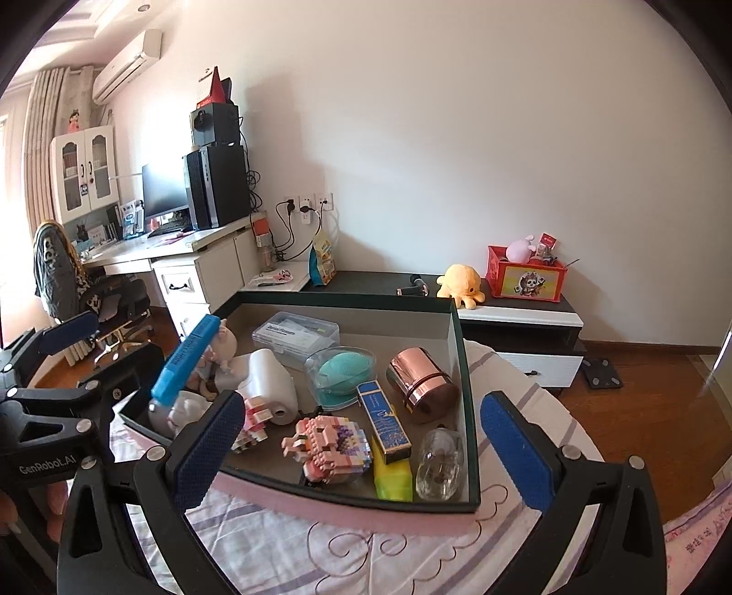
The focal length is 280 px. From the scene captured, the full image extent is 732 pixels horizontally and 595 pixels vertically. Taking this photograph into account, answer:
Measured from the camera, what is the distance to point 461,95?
88.3 cm

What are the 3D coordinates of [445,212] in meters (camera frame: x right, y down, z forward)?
(0.376, -0.448, 1.159)

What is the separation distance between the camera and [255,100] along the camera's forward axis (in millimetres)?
1050

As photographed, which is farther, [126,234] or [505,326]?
[126,234]

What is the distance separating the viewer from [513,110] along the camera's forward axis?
0.852m

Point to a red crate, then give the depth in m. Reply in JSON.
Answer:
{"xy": [526, 275], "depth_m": 0.995}

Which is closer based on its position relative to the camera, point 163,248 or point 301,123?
point 163,248

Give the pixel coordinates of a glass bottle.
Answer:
[440, 462]

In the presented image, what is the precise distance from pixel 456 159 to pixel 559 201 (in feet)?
1.728

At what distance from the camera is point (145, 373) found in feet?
0.348

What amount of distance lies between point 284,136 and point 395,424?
1.376 meters

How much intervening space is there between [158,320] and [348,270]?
1.664m

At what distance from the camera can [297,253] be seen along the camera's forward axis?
1384 millimetres

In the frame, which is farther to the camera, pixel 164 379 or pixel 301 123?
pixel 301 123

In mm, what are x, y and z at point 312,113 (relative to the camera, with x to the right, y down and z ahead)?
(-222, -923, 1053)

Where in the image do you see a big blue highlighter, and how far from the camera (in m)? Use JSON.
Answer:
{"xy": [185, 362], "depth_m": 0.212}

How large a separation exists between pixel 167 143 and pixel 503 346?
2152 mm

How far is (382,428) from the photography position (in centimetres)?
19.2

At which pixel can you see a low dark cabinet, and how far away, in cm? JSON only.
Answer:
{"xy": [517, 302], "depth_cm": 102.3}

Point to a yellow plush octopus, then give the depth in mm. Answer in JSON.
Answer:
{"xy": [460, 279], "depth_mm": 1001}

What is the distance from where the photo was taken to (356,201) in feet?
4.019

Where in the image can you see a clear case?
(341,373)

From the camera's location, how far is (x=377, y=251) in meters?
1.318
